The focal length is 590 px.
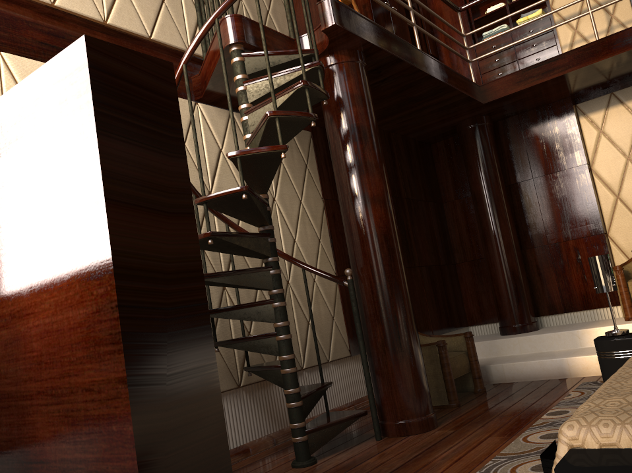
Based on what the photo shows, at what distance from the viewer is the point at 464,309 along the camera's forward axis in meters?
5.61

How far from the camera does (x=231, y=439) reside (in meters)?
3.29

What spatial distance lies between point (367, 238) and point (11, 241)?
6.29 ft

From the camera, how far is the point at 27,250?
174cm

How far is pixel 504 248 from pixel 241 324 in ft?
8.84

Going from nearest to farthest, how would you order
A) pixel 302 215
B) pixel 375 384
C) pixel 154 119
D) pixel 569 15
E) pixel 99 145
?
pixel 99 145, pixel 154 119, pixel 375 384, pixel 302 215, pixel 569 15

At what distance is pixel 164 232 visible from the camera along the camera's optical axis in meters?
1.65

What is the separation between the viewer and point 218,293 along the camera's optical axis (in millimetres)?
3434

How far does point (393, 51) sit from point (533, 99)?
1.91m

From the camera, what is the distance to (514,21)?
5.67m

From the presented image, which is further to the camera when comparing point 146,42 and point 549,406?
point 146,42

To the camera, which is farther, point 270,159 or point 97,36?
point 97,36

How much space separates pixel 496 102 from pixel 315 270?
8.23 feet

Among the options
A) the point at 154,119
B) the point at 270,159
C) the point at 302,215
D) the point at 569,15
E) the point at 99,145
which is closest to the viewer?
the point at 99,145

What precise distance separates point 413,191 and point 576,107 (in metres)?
1.59

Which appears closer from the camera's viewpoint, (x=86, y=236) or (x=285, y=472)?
(x=86, y=236)

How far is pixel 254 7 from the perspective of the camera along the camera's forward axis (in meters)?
4.38

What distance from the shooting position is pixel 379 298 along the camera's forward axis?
3231mm

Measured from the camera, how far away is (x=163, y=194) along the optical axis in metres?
1.68

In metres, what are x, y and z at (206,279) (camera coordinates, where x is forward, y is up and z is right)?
(2.83, -0.21, -0.53)

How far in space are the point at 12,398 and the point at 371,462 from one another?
160 cm

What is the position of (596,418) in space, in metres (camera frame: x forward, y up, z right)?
(1.27, -0.39, 0.61)

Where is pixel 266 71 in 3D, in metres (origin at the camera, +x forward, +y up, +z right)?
(3.23, 0.91, -0.28)
